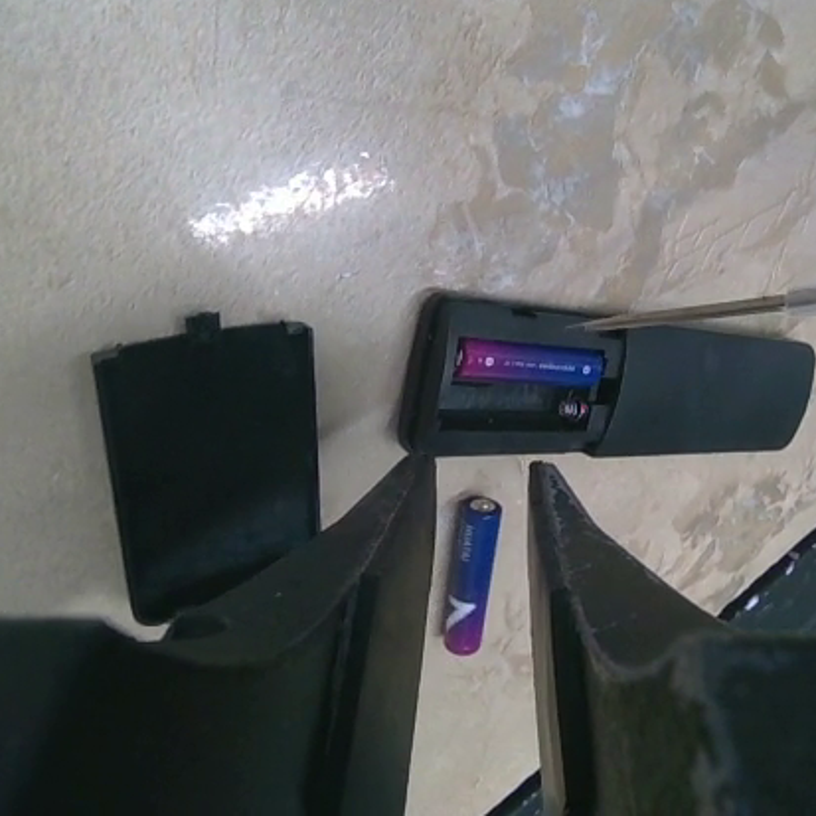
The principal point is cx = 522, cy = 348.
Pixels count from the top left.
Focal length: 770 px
Question: What is the position of the black remote control relative to the gripper's fingertip point, as x, y, z in meters with camera axes x right, y down, z forward?
Answer: [0.032, -0.013, 0.054]

